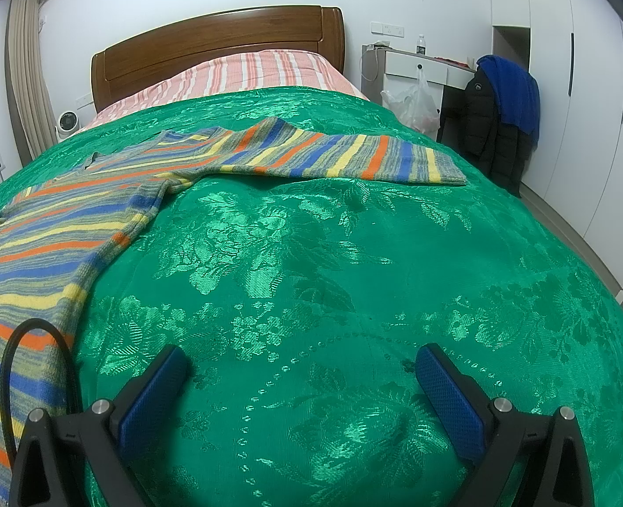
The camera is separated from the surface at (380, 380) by 9.1 centimeters.
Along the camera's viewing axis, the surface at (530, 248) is 13.0 centimeters out.
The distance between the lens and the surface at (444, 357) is 8.3 centimeters.
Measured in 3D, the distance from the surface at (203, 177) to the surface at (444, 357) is 22.6 centimeters.
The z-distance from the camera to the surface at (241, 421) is 7.7 centimeters.
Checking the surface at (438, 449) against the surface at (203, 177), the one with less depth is the surface at (438, 449).
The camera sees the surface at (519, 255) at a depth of 12.9 centimeters.
